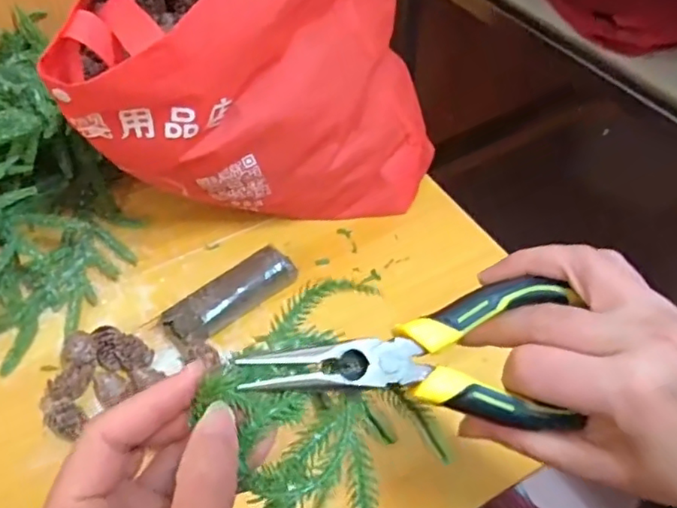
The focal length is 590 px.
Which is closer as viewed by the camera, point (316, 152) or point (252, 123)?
point (252, 123)

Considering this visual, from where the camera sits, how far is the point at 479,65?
0.832 metres

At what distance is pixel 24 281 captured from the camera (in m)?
0.490

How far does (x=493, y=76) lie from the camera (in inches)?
32.36

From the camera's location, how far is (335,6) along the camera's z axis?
48.1cm

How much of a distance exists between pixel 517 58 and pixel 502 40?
3.3 cm

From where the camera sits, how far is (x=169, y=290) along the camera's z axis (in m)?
0.499

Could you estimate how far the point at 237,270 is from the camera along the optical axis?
488mm

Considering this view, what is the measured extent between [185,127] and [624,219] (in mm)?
562

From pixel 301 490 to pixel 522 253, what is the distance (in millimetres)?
135

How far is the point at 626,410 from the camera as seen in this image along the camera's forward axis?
218 millimetres

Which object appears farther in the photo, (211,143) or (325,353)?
(211,143)

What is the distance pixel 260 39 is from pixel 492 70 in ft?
1.574

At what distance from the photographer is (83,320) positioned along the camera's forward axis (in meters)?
0.473

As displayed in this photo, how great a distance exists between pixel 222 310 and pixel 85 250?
156 mm

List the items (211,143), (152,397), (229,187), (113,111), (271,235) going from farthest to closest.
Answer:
(271,235) → (229,187) → (211,143) → (113,111) → (152,397)

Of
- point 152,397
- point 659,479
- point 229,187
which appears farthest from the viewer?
point 229,187

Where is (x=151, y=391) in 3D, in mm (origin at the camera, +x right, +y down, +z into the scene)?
(-67, 49, 209)

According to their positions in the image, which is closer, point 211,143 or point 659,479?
point 659,479

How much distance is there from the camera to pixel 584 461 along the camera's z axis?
0.241 m

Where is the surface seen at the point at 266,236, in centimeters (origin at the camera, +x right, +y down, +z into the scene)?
(-6.6, -1.6, 53.8)

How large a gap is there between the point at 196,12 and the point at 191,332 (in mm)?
225

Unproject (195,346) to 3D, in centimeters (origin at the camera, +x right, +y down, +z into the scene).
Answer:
(-10.7, 6.9, 43.8)
